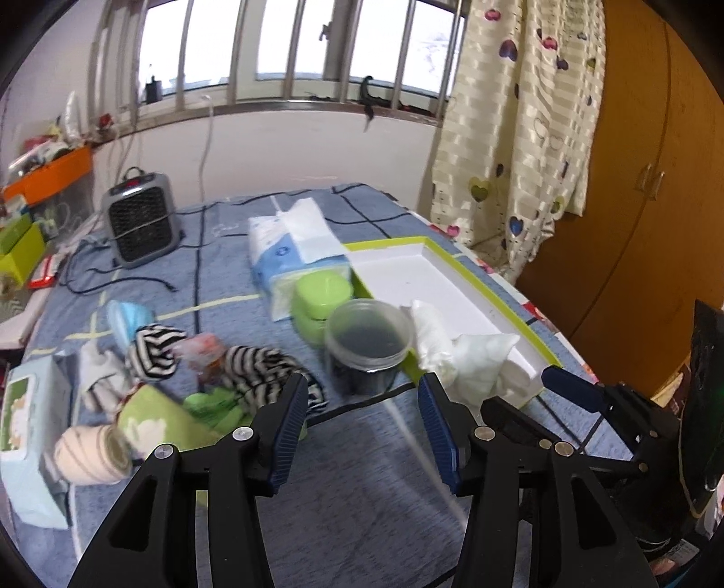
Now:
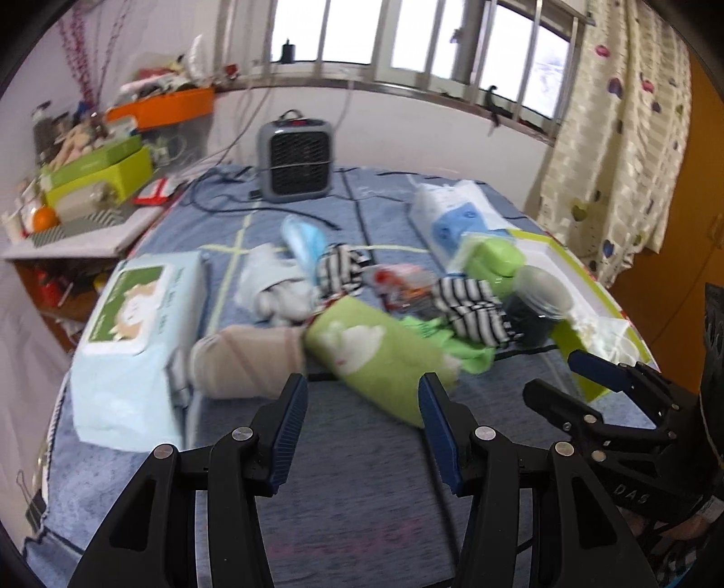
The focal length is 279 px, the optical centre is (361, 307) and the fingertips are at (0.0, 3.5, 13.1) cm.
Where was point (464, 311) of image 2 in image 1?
[244, 388]
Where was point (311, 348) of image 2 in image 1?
[125, 440]
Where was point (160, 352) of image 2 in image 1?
[35, 457]
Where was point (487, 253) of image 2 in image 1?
[299, 296]
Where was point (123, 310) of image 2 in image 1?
[11, 424]
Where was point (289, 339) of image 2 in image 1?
[98, 440]
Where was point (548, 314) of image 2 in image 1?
[360, 365]
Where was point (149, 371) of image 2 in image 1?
[34, 471]
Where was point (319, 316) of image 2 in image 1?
[120, 414]
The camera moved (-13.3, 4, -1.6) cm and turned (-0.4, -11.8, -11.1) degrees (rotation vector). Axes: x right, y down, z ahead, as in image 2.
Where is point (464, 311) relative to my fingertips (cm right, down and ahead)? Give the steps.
Same point in image 1: (244, 388)
Lens distortion: too large to triangulate
Depth ≈ 20.6 cm
Right of the camera ≈ 8.0 cm
Down from the camera ≈ 0.3 cm
Offset = (right, down, depth) − fingertips = (8.0, 0.3, 20.6) − (0.0, 3.5, 13.1) = (8.0, -3.2, 7.5) cm
Is that point where the fingertips would close? no
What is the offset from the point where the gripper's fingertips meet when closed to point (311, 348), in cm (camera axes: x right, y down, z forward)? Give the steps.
Same point in image 1: (125, 440)
Lens distortion: too large to triangulate
Depth ≈ 19.0 cm
Right of the camera = (x − centre x) × depth ÷ focal length = (311 − 361) × 19.0 ÷ 279 = -3.4 cm
Down from the camera = (y − centre y) × depth ÷ focal length = (348 − 307) × 19.0 ÷ 279 = 2.8 cm
Offset = (right, down, depth) − fingertips = (-3.4, 2.8, 19.0) − (0.0, 3.5, 13.1) = (-3.4, -0.7, 5.9) cm
Is that point where the fingertips would close? no
